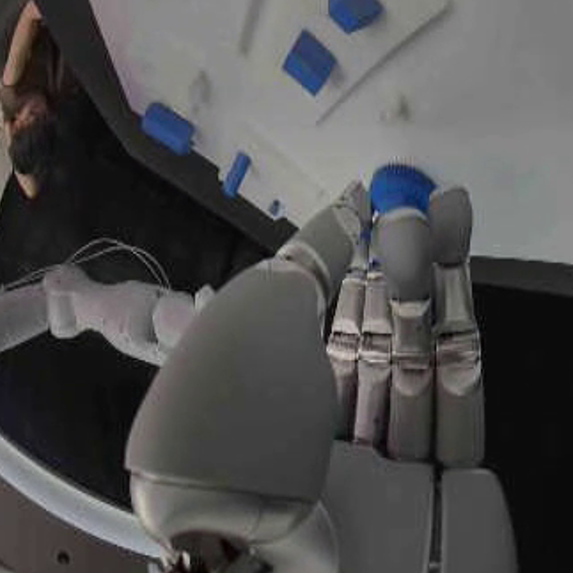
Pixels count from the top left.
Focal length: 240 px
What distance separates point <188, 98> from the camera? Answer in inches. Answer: About 6.8 inches.
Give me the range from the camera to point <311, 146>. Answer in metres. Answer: About 0.186 metres.
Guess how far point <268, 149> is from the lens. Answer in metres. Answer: About 0.215 metres.
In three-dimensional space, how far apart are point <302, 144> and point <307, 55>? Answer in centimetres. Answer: About 9.5 centimetres.
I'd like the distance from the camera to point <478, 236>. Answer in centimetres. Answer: About 15.1 centimetres.
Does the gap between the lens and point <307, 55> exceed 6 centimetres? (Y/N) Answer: Y.
